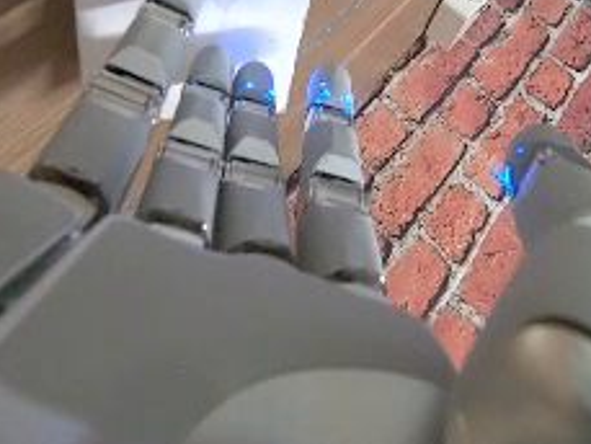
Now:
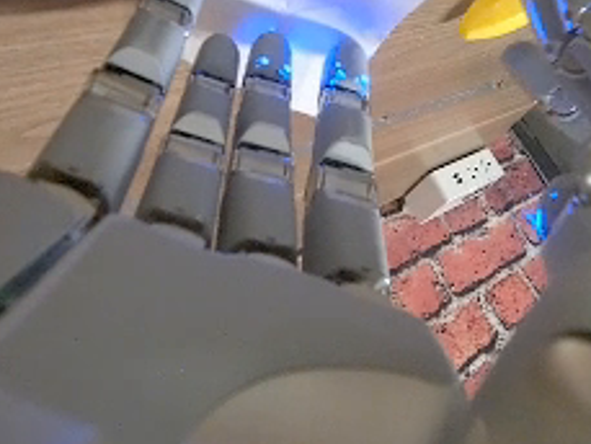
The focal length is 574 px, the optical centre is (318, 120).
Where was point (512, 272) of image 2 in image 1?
[542, 59]
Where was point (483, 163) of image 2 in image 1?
out of view
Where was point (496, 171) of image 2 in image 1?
out of view
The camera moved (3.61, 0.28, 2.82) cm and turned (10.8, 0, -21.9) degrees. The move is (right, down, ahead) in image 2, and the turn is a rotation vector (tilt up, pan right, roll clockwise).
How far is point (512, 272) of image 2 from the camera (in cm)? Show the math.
In image 1: (542, 59)
Lens distortion: small, but non-square pixels can throw off triangulation
Depth by eye: about 87.9 cm
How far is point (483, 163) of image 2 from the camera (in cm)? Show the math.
In image 1: out of view, so can't triangulate
Depth by eye: about 86.4 cm
